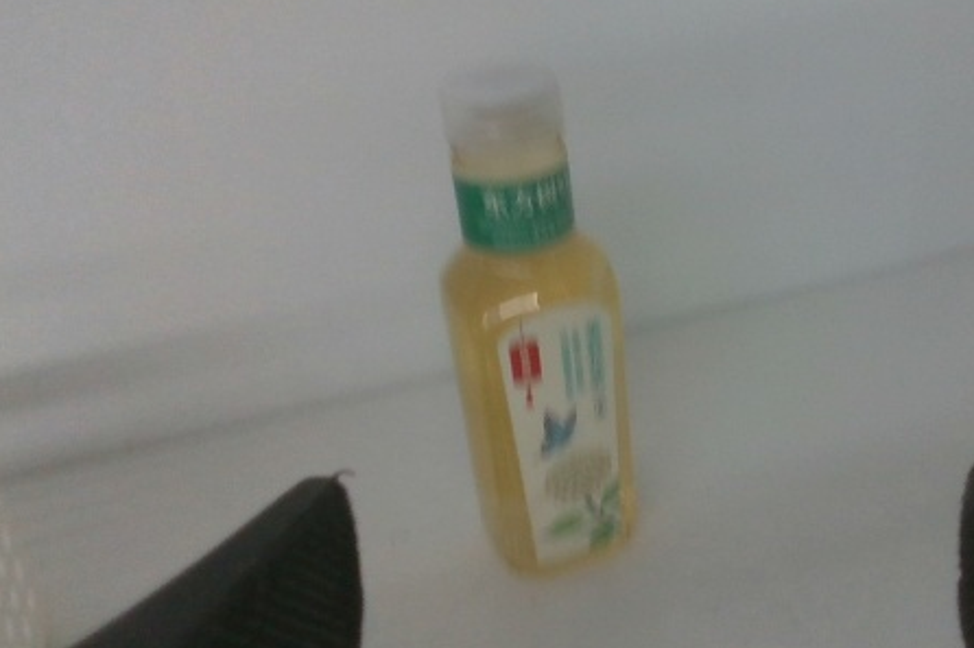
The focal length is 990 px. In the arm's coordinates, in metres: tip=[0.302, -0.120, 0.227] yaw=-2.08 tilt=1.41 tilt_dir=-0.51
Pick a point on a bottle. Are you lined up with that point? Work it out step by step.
Bottle: at (529, 291)
Spot straight below the gripper: below the picture
Error right in the picture ≈ -0.038 m
Error up in the picture ≈ 0.217 m
Picture right, in the arm's axes = (cos(yaw), sin(yaw)) = (cos(-2.08), sin(-2.08)) = (-0.487, -0.873)
Picture up, in the arm's axes = (-sin(yaw), cos(yaw)) = (0.873, -0.487)
Move = error right × picture right + error up × picture up = -0.038 × (-0.487, -0.873) + 0.217 × (0.873, -0.487) = (0.208, -0.073) m
Goal = tip + move = (0.302, -0.120) + (0.208, -0.073) = (0.510, -0.193) m
Distance to move = √(0.208² + (-0.073)²) = 0.220 m
Lined up (within 0.02 m)? 0.220 ≥ 0.02, so no
